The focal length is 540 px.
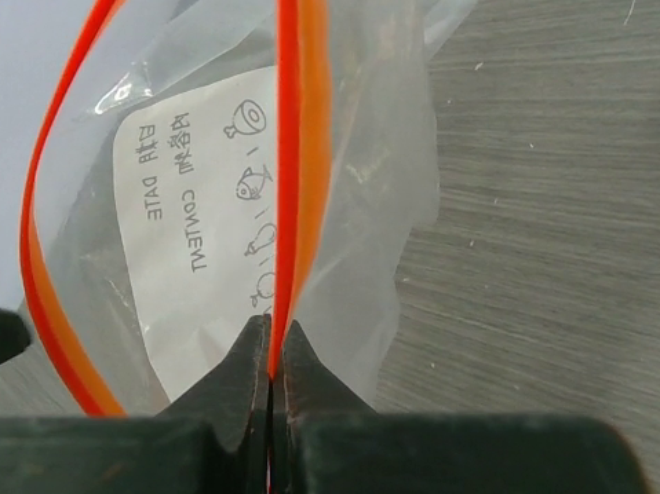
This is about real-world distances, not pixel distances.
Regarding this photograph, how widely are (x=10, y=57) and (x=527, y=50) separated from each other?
56.5 cm

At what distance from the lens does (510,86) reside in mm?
334

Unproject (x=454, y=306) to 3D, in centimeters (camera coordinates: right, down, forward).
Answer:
(6.6, 3.2, 29.6)

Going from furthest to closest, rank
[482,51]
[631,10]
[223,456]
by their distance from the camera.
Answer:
1. [482,51]
2. [631,10]
3. [223,456]

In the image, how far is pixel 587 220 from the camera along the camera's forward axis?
0.28m

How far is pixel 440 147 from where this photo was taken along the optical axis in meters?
0.35

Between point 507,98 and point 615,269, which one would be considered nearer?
point 615,269

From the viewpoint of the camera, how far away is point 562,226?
28.1cm

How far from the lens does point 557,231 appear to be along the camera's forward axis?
281 millimetres

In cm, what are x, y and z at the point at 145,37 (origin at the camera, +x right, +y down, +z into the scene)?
(-24.8, -28.2, 71.5)

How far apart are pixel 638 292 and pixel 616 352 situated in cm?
2.9

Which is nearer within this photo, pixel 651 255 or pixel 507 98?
pixel 651 255

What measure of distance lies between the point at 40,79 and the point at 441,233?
0.55m

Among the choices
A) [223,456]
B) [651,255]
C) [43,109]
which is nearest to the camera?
[223,456]

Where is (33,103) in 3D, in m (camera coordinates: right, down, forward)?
(-0.360, -0.175, 0.630)

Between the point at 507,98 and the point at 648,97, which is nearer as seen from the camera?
the point at 648,97

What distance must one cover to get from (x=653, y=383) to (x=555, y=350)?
4.0cm

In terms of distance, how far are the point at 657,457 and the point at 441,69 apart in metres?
0.26

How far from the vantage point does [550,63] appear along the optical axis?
1.065 ft

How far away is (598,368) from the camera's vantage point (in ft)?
0.80

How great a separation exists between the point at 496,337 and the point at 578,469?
253 millimetres

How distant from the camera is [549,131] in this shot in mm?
307

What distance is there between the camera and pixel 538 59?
0.33 metres
